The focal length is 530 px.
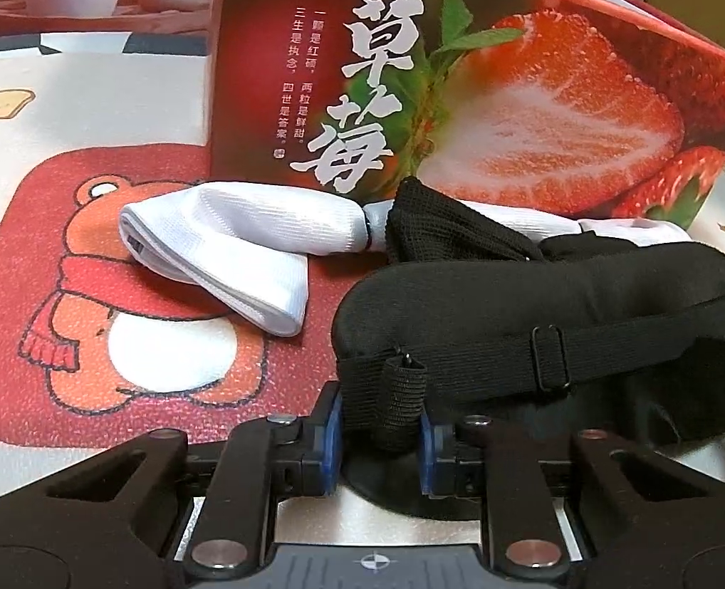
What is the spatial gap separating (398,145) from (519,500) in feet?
0.56

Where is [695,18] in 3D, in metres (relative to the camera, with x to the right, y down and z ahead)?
(0.466, -0.383, 0.565)

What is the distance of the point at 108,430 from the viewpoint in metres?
0.15

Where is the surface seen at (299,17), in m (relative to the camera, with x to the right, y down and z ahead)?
(-0.023, -0.096, 0.167)

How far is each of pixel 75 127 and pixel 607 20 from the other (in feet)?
0.94

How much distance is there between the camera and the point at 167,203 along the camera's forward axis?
0.580 ft

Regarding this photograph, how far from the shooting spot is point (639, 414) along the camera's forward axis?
176 millimetres

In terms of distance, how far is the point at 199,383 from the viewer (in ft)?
0.56

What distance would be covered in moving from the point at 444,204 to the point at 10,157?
0.23 m

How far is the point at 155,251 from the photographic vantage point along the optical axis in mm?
173

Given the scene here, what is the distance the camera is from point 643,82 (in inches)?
8.52

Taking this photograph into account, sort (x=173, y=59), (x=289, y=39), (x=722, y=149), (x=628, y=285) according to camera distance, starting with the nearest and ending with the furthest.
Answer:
(x=289, y=39) < (x=628, y=285) < (x=722, y=149) < (x=173, y=59)

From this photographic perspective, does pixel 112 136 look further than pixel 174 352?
Yes

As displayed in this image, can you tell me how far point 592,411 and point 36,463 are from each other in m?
0.19

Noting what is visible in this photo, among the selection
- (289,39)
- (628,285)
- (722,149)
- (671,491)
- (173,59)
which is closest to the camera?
(671,491)

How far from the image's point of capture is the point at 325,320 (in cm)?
19.9

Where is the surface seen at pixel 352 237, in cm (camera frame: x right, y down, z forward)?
(-0.4, -2.3, 21.1)

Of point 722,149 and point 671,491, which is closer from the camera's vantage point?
point 671,491

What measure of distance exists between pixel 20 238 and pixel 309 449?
0.18 meters

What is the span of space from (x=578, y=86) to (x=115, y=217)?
21.6cm

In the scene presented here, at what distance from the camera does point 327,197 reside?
21.1cm

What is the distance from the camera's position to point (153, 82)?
323 mm
